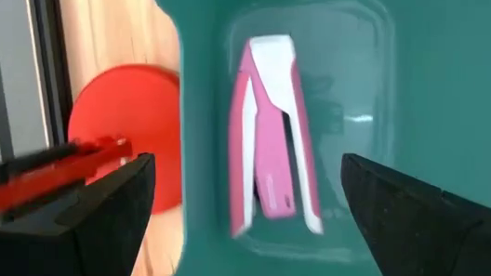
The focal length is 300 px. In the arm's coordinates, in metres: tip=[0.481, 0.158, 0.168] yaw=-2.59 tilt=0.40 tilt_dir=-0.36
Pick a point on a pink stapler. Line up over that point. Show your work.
Pink stapler: pixel (266, 94)
Spot straight below the gripper: (280, 136)
Error right in the picture ≈ -0.010 m
Error up in the picture ≈ 0.033 m
Picture right, in the arm's axes = (cos(yaw), sin(yaw)) = (cos(-2.59), sin(-2.59)) = (-0.852, -0.524)
Picture up, in the arm's axes = (-sin(yaw), cos(yaw)) = (0.524, -0.852)
Move = error right * picture right + error up * picture up = -0.010 * (-0.852, -0.524) + 0.033 * (0.524, -0.852) = (0.026, -0.023) m
Goal = tip + move = (0.481, 0.158) + (0.026, -0.023) = (0.507, 0.135) m
Distance to move = sqrt(0.026^2 + (-0.023)^2) = 0.035 m
Lined up before the move (within 0.02 m)? 0.035 >= 0.02, so no
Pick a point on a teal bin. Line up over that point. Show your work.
Teal bin: pixel (396, 15)
Spot straight below the gripper: (280, 136)
Error right in the picture ≈ 0.088 m
Error up in the picture ≈ 0.095 m
Picture right, in the arm's axes = (cos(yaw), sin(yaw)) = (cos(-2.59), sin(-2.59)) = (-0.852, -0.524)
Picture up, in the arm's axes = (-sin(yaw), cos(yaw)) = (0.524, -0.852)
Move = error right * picture right + error up * picture up = 0.088 * (-0.852, -0.524) + 0.095 * (0.524, -0.852) = (-0.025, -0.127) m
Goal = tip + move = (0.481, 0.158) + (-0.025, -0.127) = (0.456, 0.031) m
Distance to move = sqrt((-0.025)^2 + (-0.127)^2) = 0.129 m
Lined up before the move (within 0.02 m)? 0.129 >= 0.02, so no
